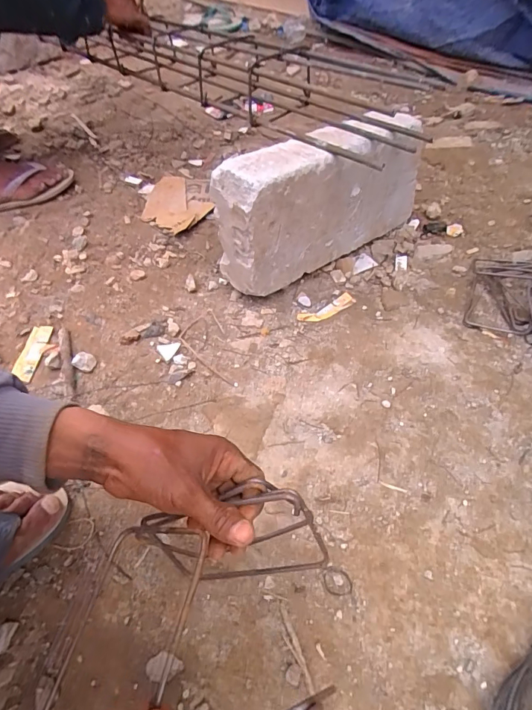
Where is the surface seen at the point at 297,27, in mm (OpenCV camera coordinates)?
(143, -1478, 1873)

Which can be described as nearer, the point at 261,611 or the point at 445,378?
the point at 261,611

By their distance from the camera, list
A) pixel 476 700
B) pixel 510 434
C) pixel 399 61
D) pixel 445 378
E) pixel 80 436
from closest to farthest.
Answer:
pixel 80 436
pixel 476 700
pixel 510 434
pixel 445 378
pixel 399 61

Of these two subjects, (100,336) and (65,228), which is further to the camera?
(65,228)

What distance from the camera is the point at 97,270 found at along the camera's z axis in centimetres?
83.2

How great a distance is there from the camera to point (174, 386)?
0.622 m

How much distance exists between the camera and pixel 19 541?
0.440 m

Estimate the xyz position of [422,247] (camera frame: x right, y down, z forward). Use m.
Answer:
(0.308, -0.211, 0.819)

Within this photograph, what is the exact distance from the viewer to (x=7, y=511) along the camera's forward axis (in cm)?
46.2

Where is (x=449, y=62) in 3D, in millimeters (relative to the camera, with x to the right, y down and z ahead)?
(673, -1071, 1520)

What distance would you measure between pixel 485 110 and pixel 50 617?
4.909 ft

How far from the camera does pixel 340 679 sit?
1.240 feet

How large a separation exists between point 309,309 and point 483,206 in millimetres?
512

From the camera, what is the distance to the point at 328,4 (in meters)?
1.896

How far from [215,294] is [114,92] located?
1.288 meters

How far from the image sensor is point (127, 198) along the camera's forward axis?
3.267 feet

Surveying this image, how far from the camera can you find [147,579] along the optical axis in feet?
1.460

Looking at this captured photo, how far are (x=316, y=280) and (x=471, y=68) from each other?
1.196m

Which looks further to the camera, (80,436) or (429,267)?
(429,267)

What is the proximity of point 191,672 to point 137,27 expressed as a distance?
113.6 centimetres

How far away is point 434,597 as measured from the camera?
41.4cm

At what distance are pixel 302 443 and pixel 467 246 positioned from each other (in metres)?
0.561

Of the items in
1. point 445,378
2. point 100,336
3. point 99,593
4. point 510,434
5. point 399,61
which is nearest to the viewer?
point 99,593
